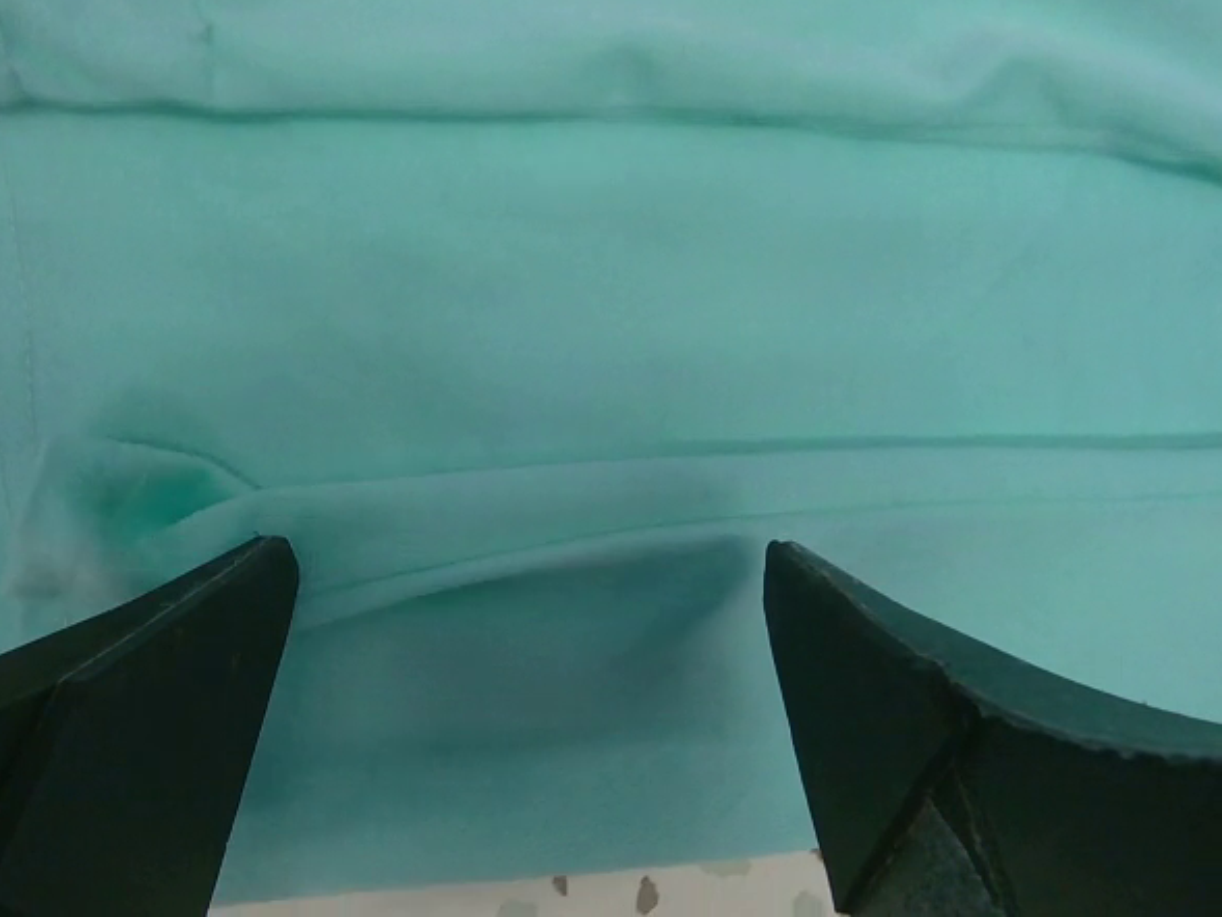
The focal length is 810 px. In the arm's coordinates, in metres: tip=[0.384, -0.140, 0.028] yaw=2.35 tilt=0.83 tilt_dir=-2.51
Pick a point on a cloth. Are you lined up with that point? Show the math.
Cloth: at (532, 268)
Where the gripper would land if it went straight down: (515, 542)
Offset right in the picture ≈ 0.003 m
Offset up in the picture ≈ 0.056 m
Picture right, in the arm's axes = (cos(yaw), sin(yaw)) = (cos(2.35), sin(2.35)) = (-0.703, 0.711)
Picture up, in the arm's axes = (-sin(yaw), cos(yaw)) = (-0.711, -0.703)
Move = offset right * picture right + offset up * picture up = 0.003 * (-0.703, 0.711) + 0.056 * (-0.711, -0.703) = (-0.042, -0.037) m
New position = tip + move = (0.384, -0.140) + (-0.042, -0.037) = (0.342, -0.177) m
Length of the move = sqrt((-0.042)^2 + (-0.037)^2) = 0.056 m
Lined up (within 0.02 m)? 0.056 >= 0.02, so no
